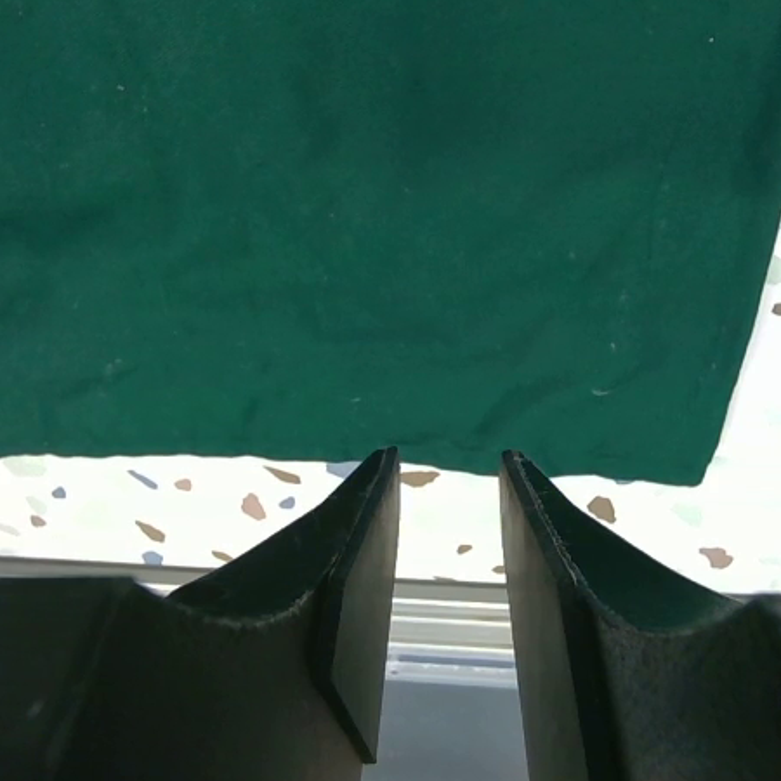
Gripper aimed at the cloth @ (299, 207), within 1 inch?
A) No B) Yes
A
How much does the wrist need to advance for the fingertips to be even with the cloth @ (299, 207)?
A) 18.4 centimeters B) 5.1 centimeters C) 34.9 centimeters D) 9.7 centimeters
D
